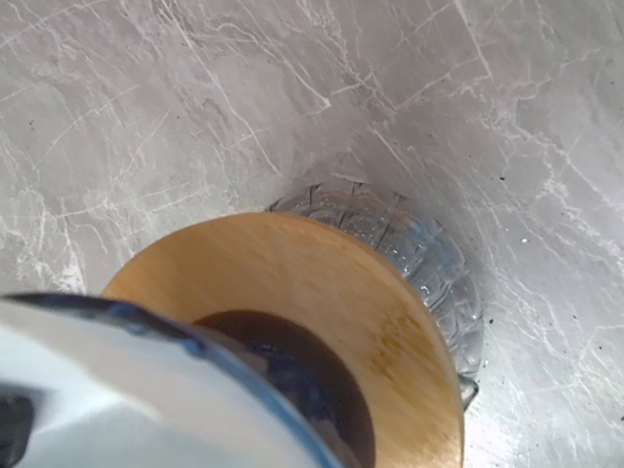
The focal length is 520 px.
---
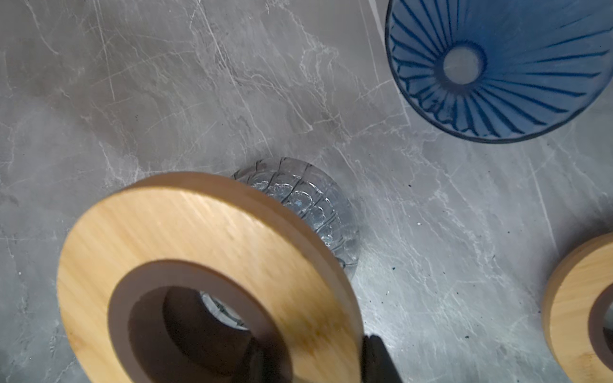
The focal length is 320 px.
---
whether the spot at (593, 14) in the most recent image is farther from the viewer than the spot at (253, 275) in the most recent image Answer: Yes
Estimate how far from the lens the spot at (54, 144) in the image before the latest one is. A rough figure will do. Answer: The camera is 27 centimetres from the spot at (54, 144) in the image before the latest one.
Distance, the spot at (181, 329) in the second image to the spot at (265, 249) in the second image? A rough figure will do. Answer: 6 centimetres or so.
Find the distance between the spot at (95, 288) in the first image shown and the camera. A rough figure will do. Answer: Close to 28 centimetres.
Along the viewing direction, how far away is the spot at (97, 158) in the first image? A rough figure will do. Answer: It's about 27 centimetres away.
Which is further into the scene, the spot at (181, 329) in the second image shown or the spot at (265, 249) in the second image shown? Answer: That would be the spot at (181, 329) in the second image shown.
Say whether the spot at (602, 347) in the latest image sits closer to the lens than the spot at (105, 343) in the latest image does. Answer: No
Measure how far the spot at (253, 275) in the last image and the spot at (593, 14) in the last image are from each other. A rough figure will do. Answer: Roughly 17 centimetres in a straight line.
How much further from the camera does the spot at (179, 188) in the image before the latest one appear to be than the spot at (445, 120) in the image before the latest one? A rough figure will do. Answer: Around 5 centimetres deeper.
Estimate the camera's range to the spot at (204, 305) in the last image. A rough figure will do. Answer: Approximately 13 centimetres.
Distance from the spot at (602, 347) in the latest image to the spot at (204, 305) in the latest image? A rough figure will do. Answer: Around 22 centimetres, point to point.
